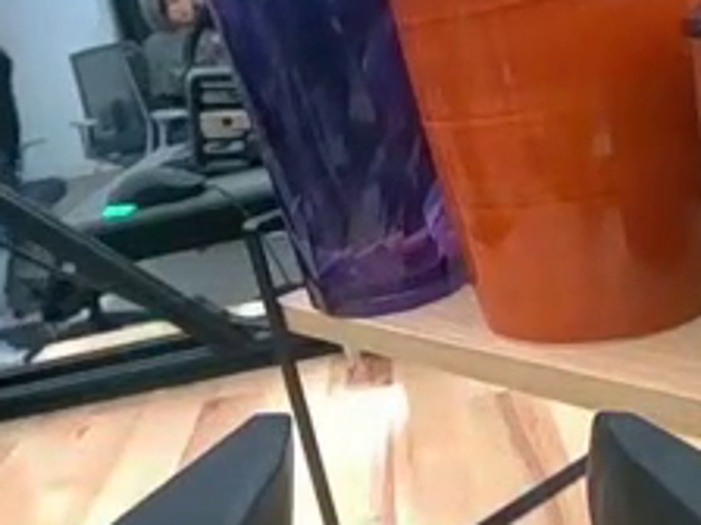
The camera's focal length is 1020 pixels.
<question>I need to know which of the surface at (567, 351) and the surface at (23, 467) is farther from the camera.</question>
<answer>the surface at (23, 467)</answer>
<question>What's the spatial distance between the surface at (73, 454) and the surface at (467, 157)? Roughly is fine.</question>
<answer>20in</answer>
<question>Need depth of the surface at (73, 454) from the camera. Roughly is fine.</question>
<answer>28in</answer>
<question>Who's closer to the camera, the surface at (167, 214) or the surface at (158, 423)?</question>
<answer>the surface at (158, 423)</answer>
